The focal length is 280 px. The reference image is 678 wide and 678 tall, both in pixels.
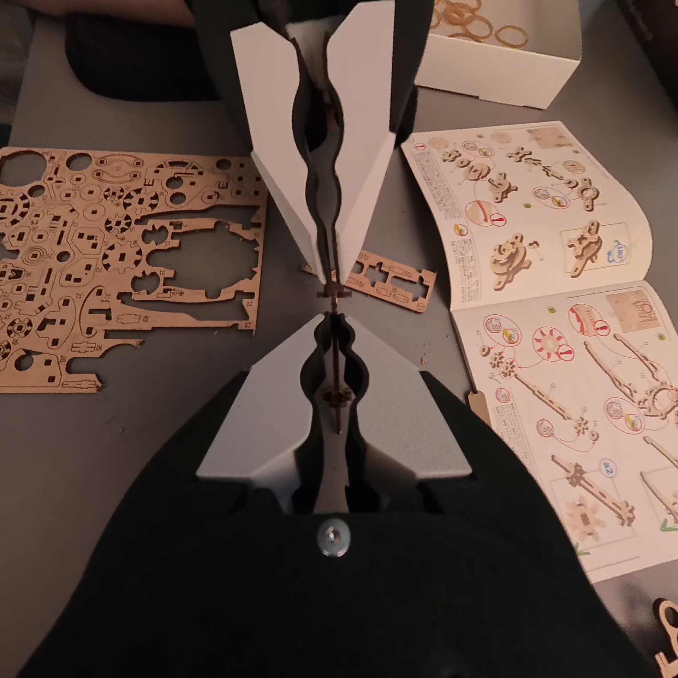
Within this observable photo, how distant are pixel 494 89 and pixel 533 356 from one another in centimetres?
21.8

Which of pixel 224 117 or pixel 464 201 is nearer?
pixel 464 201

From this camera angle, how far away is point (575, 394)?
17.0cm

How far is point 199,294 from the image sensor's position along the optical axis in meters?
0.170

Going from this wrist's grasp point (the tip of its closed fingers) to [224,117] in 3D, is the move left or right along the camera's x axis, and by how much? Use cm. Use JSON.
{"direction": "left", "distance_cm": 8.5}

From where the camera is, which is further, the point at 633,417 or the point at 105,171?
the point at 105,171

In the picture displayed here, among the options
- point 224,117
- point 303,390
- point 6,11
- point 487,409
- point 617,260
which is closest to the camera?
point 303,390

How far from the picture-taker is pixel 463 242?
17.8cm

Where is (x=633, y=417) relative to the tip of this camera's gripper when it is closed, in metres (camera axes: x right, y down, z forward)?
(0.176, 0.060, 0.015)

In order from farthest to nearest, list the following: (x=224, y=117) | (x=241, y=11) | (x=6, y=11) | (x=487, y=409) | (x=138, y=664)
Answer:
1. (x=6, y=11)
2. (x=224, y=117)
3. (x=487, y=409)
4. (x=241, y=11)
5. (x=138, y=664)

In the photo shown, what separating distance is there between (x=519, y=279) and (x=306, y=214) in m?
0.142

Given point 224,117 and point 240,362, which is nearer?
point 240,362

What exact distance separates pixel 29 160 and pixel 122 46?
10.4cm

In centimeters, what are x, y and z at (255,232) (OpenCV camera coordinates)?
(-5.5, -6.9, 18.5)

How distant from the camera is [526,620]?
41 mm

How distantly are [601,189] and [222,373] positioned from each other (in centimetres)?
27.9

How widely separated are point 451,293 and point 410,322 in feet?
0.103

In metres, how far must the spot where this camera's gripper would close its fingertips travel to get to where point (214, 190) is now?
0.127

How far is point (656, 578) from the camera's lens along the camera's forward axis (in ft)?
0.479

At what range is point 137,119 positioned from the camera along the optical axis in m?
0.209

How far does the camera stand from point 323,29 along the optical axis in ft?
0.396

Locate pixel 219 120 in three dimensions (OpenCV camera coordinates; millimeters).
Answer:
(-90, -165, 214)

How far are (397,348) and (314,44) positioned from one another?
15.1 centimetres

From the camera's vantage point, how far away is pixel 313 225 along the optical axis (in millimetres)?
125

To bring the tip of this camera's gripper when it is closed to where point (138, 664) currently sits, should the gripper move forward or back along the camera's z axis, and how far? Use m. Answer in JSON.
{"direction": "back", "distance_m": 0.115}

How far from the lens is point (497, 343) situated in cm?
17.5

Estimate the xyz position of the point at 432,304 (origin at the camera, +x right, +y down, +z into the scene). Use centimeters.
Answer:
(6.0, -2.2, 18.3)
